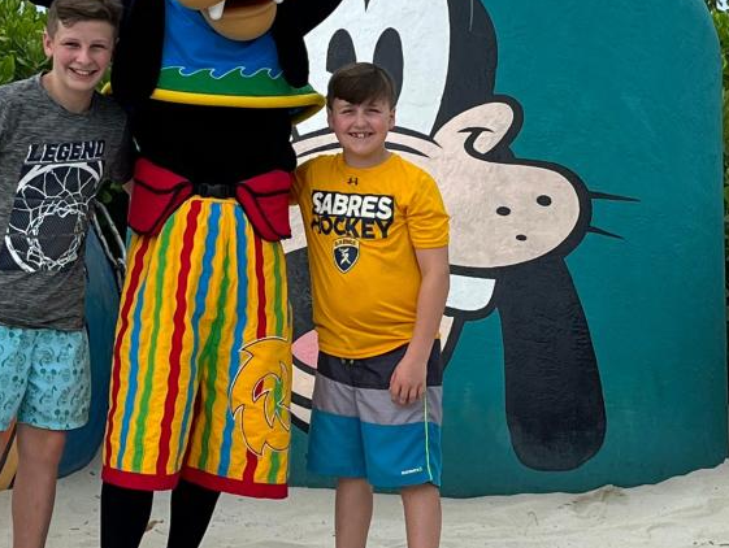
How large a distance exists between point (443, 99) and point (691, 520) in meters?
1.51

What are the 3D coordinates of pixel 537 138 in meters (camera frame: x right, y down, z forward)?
(0.55, -0.43, 4.59)

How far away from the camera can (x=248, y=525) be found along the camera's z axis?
4.50 metres

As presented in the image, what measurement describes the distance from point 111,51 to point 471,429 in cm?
182

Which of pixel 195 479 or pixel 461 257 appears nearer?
pixel 195 479

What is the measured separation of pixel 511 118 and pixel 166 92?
157 centimetres

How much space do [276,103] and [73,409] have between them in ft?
2.87

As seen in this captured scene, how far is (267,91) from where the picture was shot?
3.40 metres

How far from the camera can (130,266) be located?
340 cm

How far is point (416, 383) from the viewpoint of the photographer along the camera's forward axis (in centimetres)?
338

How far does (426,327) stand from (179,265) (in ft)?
1.94

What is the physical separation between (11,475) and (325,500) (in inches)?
39.5

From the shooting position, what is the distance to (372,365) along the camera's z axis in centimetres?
344

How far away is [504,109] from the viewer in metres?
4.59

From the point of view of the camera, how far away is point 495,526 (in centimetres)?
438

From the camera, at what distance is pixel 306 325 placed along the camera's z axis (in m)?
4.61

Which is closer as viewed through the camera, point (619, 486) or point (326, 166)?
point (326, 166)

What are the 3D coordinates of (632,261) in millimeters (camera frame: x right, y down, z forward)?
(859, -40, 4655)

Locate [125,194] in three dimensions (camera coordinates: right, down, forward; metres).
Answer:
(-1.05, -0.35, 6.28)

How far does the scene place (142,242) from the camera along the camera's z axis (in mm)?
3383

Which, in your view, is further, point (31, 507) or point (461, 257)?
point (461, 257)
